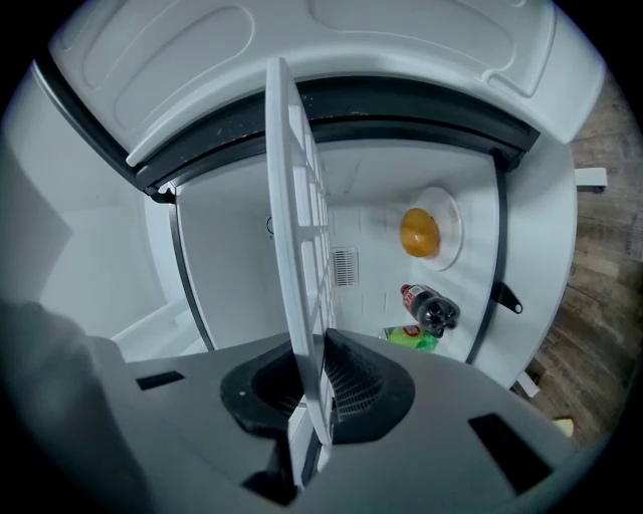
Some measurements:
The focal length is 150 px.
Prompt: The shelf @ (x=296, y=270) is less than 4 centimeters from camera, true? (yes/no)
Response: No.

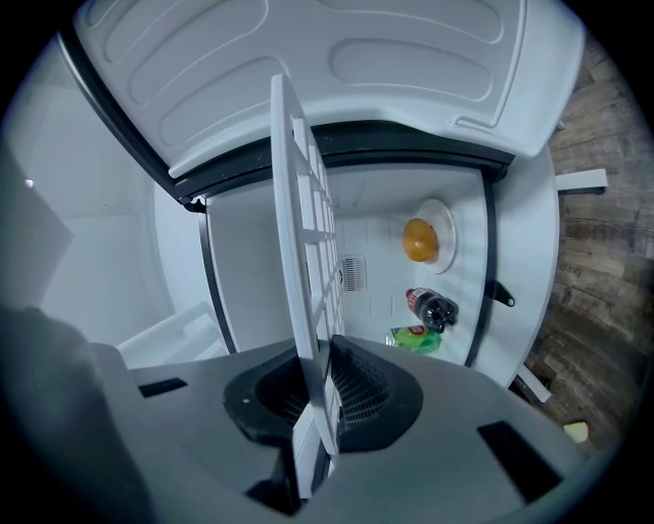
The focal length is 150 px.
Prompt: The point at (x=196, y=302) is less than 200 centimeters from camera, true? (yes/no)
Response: Yes.

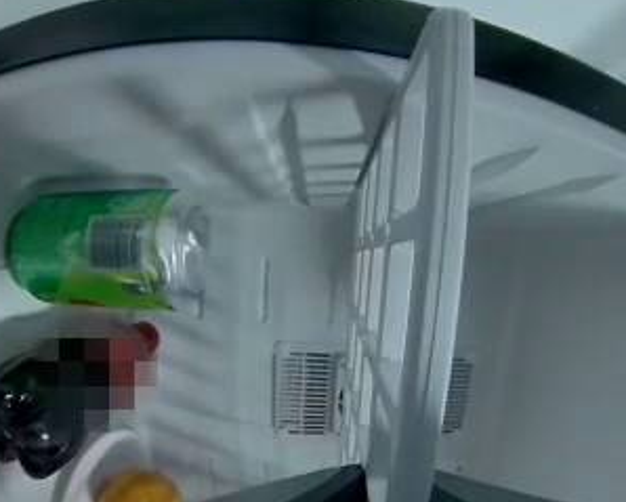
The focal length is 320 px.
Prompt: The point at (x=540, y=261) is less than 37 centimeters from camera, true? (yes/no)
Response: Yes.

